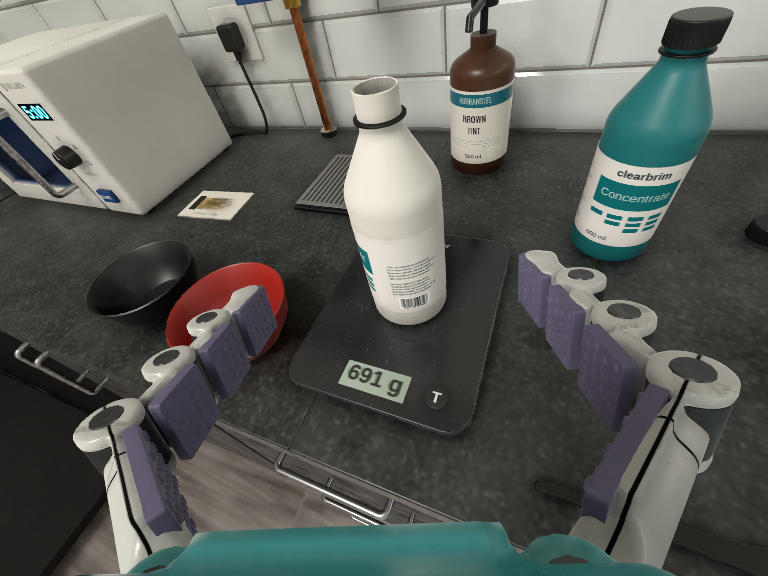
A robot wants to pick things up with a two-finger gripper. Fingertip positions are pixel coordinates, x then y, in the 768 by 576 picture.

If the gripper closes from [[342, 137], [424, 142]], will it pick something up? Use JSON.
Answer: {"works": true}

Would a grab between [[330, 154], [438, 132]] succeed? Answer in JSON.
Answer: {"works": true}

